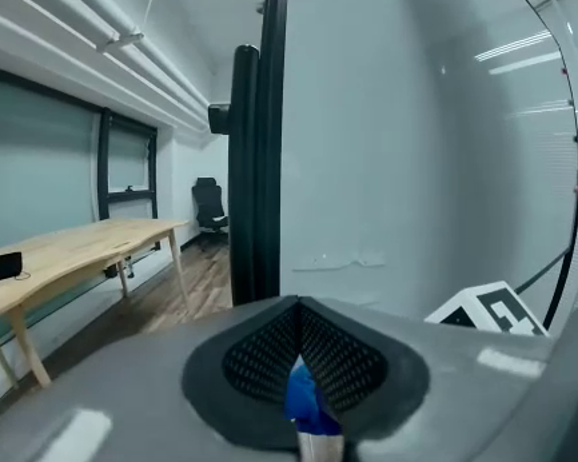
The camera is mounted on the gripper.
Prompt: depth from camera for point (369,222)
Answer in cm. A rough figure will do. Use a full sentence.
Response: The distance from the camera to point (369,222) comes out to 19 centimeters.

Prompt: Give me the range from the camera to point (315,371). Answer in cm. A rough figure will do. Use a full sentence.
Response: The camera sees point (315,371) at a depth of 10 centimeters.

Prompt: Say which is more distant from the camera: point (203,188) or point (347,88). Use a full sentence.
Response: Between point (347,88) and point (203,188), the one that lies farther from the camera is point (203,188).

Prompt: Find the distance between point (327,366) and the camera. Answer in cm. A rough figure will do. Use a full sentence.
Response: The camera is separated from point (327,366) by 9 centimeters.

